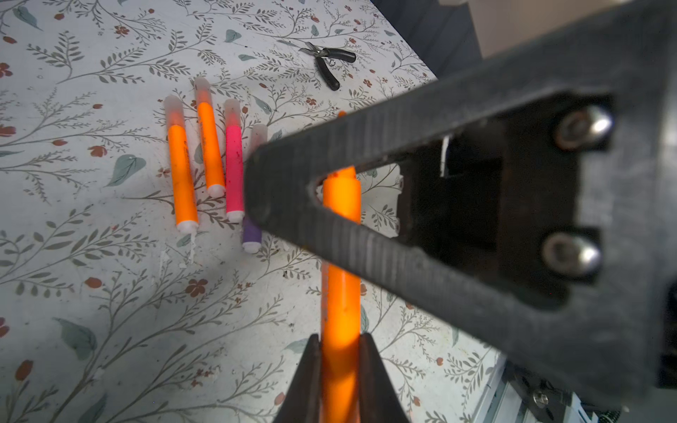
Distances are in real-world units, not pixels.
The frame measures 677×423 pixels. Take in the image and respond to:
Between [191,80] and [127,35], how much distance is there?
78mm

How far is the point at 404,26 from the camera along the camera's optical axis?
0.585 m

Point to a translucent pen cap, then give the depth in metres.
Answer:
(174, 110), 0.228 metres

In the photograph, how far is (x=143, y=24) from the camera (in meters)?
0.272

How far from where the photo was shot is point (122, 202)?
0.190 m

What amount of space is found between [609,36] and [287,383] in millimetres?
223

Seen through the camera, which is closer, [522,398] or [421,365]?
[421,365]

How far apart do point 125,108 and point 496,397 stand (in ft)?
1.486

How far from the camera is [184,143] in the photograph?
0.715 feet

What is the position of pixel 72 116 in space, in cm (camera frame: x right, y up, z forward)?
(-22.7, 7.6, 20.2)

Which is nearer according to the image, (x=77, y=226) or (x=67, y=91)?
(x=77, y=226)

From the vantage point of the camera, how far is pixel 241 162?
0.231 metres

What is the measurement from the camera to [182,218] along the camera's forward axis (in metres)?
0.190

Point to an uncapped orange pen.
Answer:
(340, 293)

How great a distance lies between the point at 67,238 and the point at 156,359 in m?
0.103

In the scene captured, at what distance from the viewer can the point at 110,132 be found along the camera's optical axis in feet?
0.685

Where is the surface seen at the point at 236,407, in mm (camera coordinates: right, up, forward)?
(-71, -127, 164)

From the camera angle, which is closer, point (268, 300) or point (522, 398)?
point (268, 300)

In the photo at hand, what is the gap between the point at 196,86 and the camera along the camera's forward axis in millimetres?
251
